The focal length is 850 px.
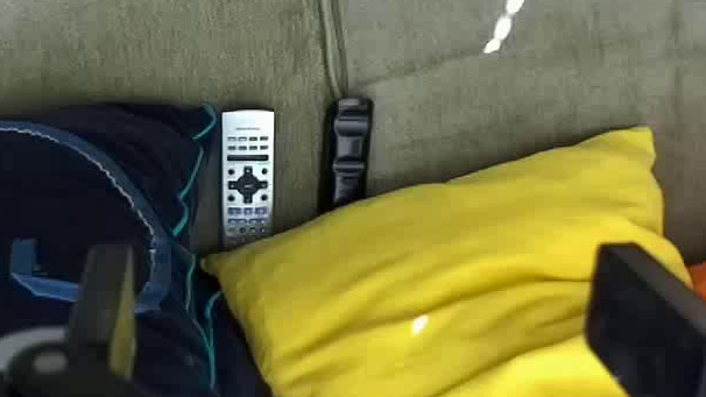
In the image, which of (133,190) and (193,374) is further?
(133,190)

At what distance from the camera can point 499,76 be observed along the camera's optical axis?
0.851 m

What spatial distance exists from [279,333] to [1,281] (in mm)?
290

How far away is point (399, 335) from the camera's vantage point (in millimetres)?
730

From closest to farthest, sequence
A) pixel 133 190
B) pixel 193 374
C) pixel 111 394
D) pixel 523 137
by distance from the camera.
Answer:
pixel 111 394 → pixel 193 374 → pixel 133 190 → pixel 523 137

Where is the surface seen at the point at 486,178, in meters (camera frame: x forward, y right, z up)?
(0.821, 0.119, 0.019)

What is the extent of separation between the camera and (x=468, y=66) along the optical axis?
848mm

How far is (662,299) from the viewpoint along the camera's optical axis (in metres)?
0.147

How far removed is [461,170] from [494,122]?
0.183 feet

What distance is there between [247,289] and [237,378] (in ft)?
0.270

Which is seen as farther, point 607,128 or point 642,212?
point 607,128

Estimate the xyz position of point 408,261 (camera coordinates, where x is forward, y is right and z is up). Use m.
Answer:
(0.767, 0.045, -0.054)

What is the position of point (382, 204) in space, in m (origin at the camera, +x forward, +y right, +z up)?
(0.831, 0.026, -0.005)

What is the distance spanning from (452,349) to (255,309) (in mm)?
185

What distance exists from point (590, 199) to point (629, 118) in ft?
0.430

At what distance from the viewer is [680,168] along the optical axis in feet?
2.902

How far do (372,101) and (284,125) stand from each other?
8.9cm

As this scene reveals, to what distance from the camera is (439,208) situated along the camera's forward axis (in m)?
0.805

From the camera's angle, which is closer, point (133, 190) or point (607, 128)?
point (133, 190)

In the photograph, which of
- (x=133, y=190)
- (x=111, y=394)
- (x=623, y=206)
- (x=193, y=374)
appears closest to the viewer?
(x=111, y=394)

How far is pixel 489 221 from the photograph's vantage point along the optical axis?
30.63 inches

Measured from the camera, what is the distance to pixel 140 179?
2.196 ft

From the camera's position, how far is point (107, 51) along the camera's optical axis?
79.9cm
